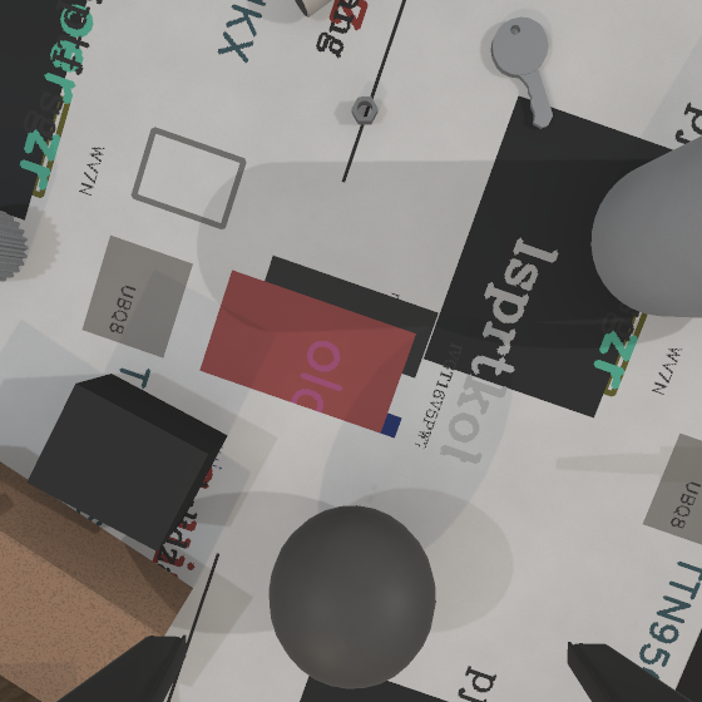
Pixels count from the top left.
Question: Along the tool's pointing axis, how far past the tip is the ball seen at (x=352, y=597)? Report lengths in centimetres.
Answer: 7.8

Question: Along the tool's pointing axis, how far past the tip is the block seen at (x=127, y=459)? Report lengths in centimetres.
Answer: 11.1

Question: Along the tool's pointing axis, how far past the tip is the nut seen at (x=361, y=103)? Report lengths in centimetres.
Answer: 13.0

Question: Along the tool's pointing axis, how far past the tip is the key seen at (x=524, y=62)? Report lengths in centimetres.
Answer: 12.8

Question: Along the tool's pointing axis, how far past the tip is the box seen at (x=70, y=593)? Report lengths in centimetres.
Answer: 10.5

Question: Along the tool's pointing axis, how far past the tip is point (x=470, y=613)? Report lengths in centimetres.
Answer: 14.1

